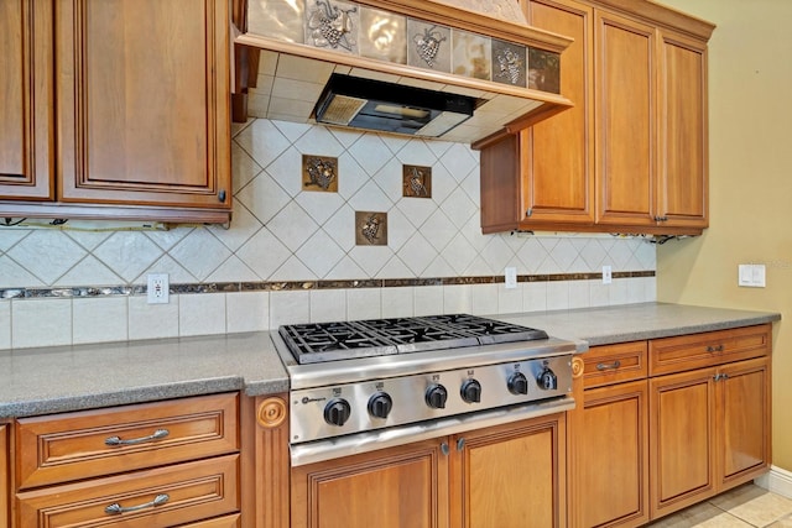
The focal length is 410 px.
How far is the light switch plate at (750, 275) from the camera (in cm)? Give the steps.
Endpoints: (738, 275), (766, 275)
Actual size: about 15.3 cm
Size in pixels = 766 - 738 = 28 px
Depth = focal length * actual size / size in pixels = 410 * 15.3 / 28 = 224.0 cm
